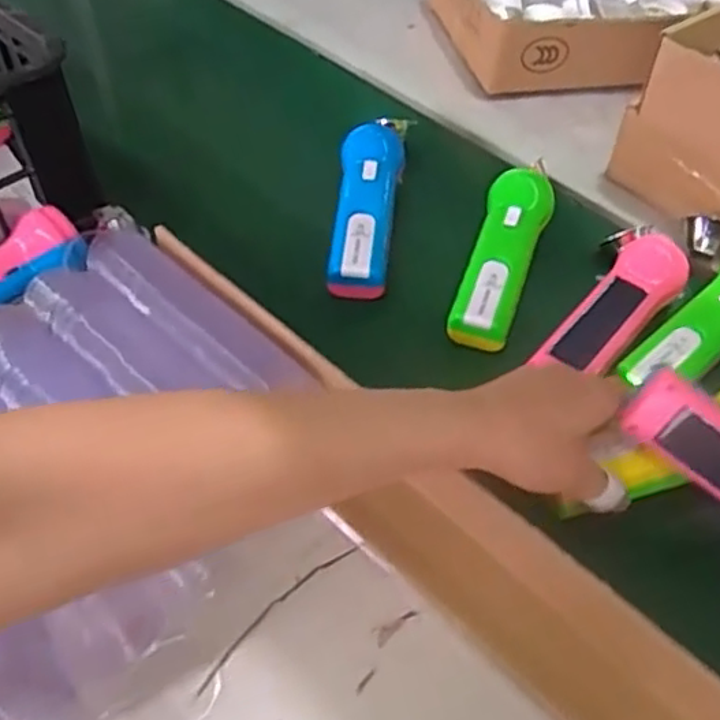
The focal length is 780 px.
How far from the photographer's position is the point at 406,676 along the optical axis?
396mm

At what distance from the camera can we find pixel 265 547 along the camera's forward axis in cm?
44.1

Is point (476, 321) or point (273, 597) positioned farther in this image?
point (476, 321)

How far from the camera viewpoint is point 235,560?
0.44 meters

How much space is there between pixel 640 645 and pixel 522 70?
0.55 metres

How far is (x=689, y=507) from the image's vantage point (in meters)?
0.51

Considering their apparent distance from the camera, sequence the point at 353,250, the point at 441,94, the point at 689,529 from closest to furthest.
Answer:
the point at 689,529, the point at 353,250, the point at 441,94

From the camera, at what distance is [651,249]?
21.70 inches

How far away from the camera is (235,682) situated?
1.307 feet

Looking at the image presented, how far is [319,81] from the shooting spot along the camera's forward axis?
0.80 metres

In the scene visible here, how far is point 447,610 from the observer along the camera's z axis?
0.42 m

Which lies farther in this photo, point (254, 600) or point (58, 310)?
point (58, 310)

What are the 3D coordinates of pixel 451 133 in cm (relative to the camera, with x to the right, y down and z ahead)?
(8.8, -21.6, 72.7)

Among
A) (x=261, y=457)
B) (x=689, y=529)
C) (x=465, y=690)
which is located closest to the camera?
(x=261, y=457)

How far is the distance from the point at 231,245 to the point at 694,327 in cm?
47.5

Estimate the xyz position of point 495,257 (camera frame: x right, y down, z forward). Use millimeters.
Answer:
(100, -76, 561)

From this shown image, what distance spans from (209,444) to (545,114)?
0.55 metres

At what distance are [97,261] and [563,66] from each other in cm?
46.9

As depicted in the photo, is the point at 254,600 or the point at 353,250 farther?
the point at 353,250

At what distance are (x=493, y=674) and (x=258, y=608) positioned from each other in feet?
0.42

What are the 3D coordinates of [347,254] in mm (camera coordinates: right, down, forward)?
(-8, -76, 561)

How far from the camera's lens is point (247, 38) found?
87.0 centimetres

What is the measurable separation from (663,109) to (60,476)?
508mm
